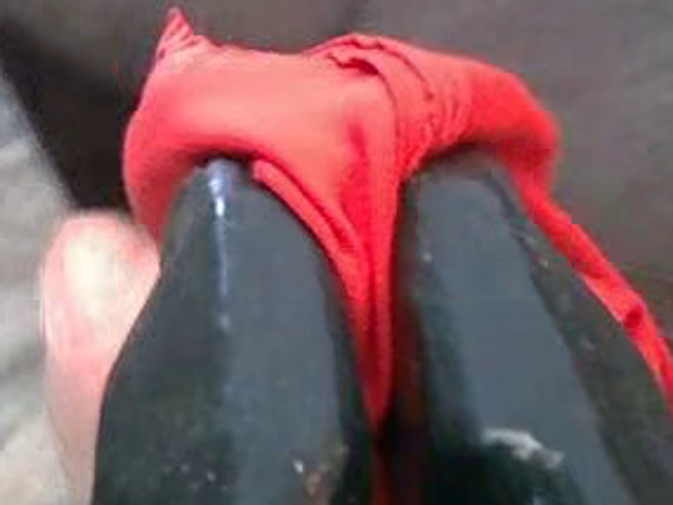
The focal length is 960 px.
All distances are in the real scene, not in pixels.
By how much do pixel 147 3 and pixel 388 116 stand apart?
1.537 ft

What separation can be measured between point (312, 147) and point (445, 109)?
0.012 m

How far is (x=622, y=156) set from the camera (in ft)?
1.691

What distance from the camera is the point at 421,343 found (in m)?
0.062

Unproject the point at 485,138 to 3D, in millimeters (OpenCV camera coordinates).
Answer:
(12, -10, 82)

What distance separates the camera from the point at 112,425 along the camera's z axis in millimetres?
61

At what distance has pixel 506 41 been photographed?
562 millimetres

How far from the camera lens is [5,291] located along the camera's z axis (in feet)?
3.402

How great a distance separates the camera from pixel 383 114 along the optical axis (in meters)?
0.074

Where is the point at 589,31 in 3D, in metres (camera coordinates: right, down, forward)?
(0.139, -0.124, 0.553)

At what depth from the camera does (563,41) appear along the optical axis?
1.813 feet

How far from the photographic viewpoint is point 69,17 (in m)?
0.525

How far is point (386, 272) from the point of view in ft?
0.223

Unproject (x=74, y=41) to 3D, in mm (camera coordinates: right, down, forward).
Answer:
(-152, -123, 535)
